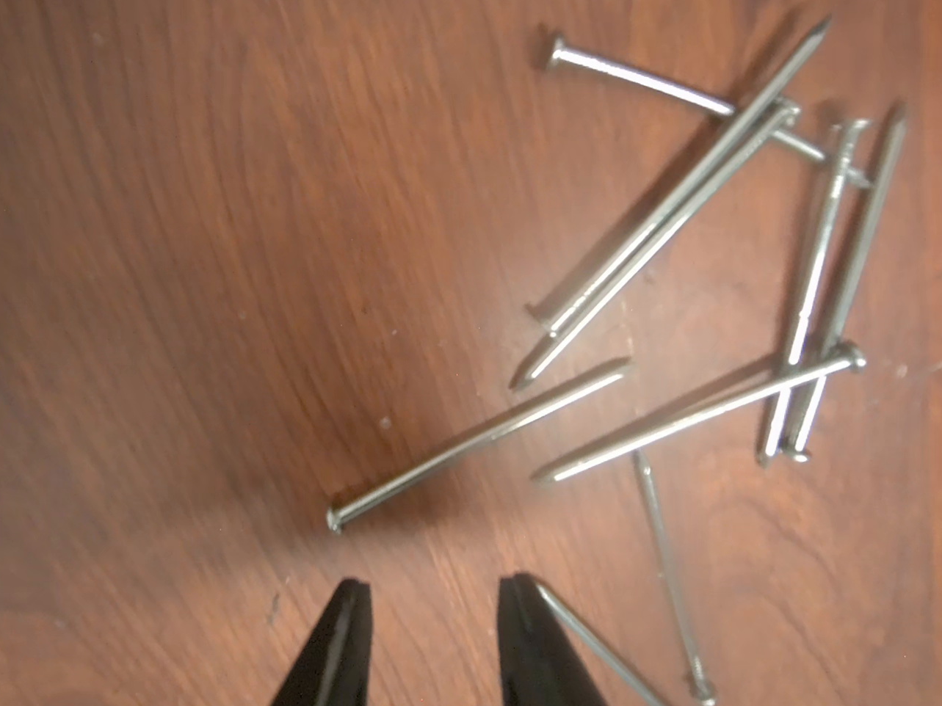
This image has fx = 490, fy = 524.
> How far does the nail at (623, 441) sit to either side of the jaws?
4.3 cm right.
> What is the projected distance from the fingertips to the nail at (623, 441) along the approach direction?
Approximately 2.8 cm.
